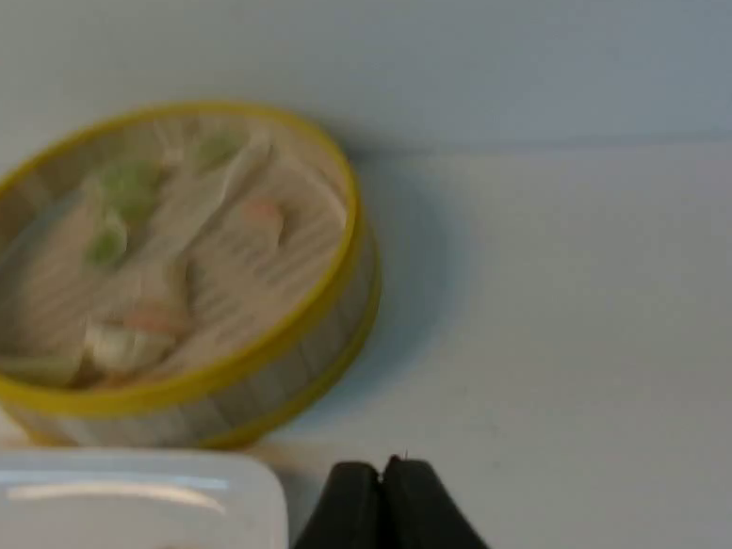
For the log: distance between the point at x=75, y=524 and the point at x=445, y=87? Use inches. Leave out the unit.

14

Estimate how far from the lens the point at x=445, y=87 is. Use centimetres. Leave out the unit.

58

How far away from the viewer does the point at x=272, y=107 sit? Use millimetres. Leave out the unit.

571

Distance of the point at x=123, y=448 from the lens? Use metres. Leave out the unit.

0.46

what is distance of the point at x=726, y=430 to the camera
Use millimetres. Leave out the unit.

434

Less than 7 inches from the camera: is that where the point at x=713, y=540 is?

Nope.

